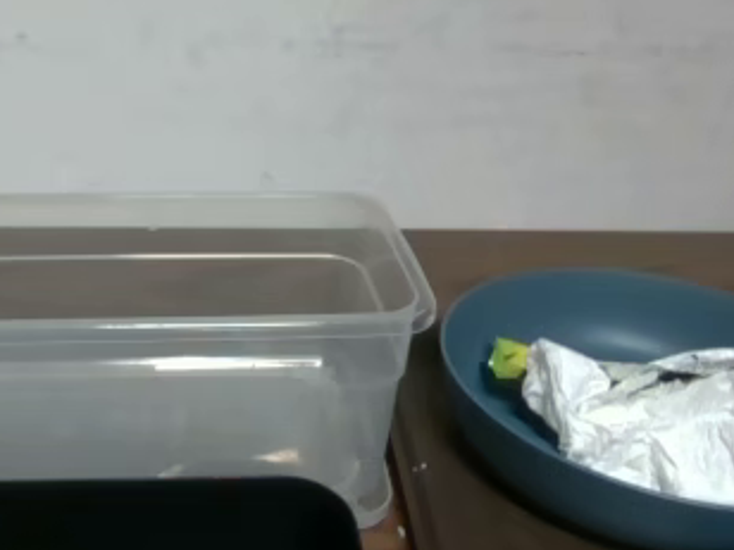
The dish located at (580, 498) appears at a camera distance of three hundred twenty-nine millimetres.
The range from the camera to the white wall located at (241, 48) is five hundred fifty-nine millimetres.
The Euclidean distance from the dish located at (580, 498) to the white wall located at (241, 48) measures three hundred eighty-six millimetres.
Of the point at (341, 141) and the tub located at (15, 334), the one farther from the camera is the point at (341, 141).
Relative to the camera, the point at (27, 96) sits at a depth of five hundred forty-six millimetres.
